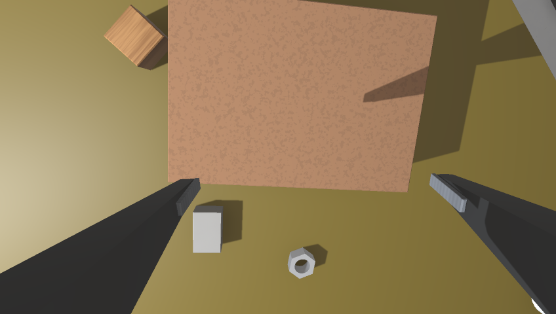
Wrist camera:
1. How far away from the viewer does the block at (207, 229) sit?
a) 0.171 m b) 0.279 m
b
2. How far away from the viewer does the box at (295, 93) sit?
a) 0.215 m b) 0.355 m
a
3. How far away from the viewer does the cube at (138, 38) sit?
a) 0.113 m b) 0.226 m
b
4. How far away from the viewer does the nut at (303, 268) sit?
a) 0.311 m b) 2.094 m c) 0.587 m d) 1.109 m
a
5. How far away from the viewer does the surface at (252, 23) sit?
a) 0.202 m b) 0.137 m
a
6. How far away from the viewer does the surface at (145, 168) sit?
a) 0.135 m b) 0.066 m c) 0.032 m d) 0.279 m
d
